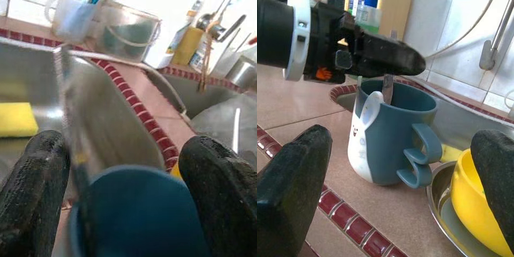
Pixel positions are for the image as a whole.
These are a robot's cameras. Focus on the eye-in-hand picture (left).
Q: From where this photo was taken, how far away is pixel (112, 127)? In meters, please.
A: 0.457 m.
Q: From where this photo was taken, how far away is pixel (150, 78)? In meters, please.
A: 0.589 m.
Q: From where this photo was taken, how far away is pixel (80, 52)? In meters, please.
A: 0.478 m.
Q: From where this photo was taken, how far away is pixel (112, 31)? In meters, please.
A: 0.474 m.
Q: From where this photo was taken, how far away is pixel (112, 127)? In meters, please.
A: 0.455 m.
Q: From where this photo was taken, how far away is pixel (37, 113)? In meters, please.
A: 0.519 m.
